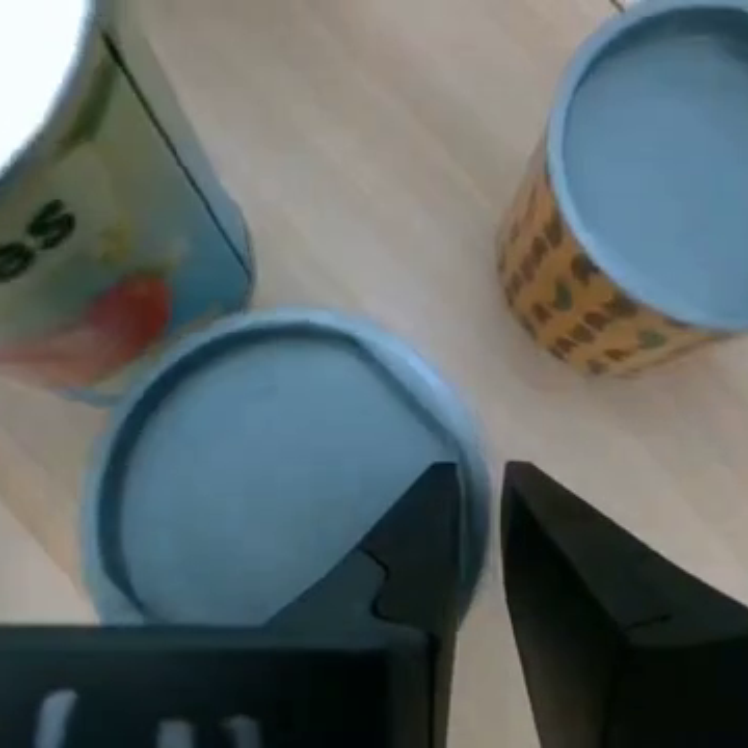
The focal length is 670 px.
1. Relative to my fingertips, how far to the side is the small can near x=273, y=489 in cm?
3.4 centimetres left
